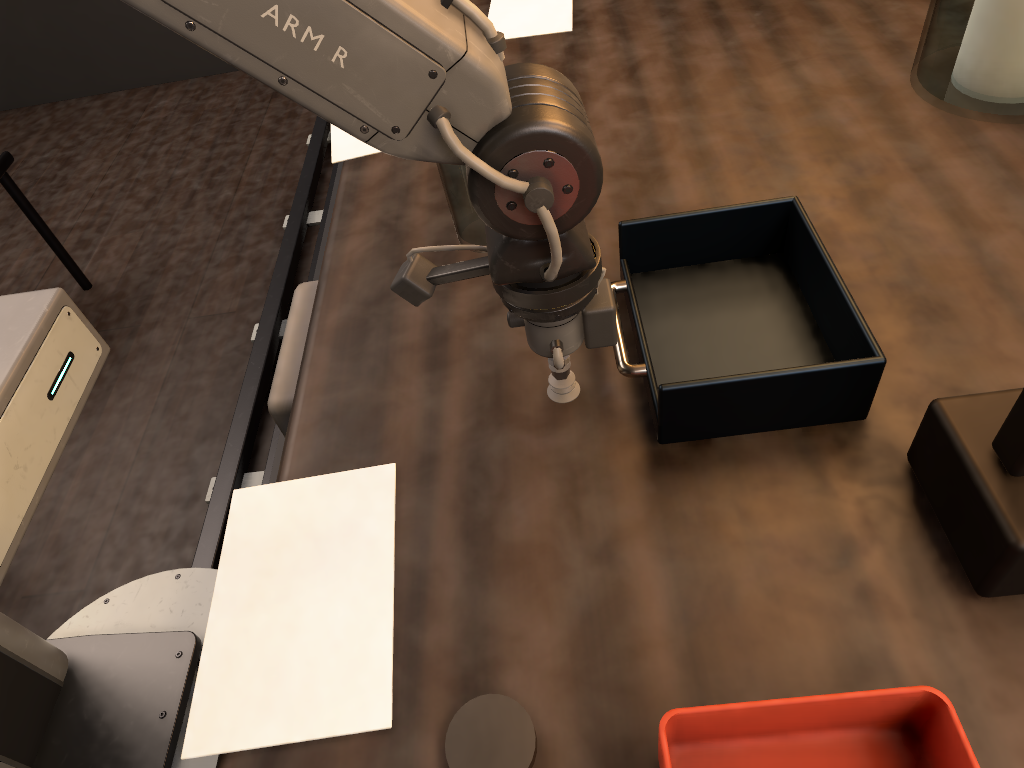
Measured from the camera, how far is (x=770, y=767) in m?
0.354

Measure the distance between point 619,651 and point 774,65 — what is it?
2.287 feet

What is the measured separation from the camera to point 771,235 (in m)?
0.580

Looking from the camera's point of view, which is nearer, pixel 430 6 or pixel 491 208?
pixel 430 6

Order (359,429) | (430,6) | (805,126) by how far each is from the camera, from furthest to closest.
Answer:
(805,126), (359,429), (430,6)

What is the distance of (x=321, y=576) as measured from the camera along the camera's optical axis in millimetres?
462

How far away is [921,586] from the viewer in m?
0.405

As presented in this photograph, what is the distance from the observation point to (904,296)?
55.2 centimetres

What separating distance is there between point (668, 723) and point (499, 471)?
0.207 meters

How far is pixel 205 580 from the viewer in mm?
1046

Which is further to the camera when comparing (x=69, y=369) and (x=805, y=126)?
(x=805, y=126)

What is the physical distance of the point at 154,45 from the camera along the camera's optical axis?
9.185 feet

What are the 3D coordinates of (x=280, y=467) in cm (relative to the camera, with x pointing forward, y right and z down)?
(53.6, -17.2, 6.2)

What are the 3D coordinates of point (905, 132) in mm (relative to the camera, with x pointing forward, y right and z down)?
(693, 379, -243)

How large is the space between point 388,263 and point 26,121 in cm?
298.8

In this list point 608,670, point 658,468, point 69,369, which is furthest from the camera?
point 69,369

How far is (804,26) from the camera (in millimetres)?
867

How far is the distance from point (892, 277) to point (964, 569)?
255 millimetres

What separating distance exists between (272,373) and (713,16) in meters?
1.205

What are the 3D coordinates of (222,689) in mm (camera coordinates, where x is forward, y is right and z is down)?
(422, -170, 179)

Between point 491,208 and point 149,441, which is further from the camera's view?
point 149,441

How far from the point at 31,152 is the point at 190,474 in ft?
6.256

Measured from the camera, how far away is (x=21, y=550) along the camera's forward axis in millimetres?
1446
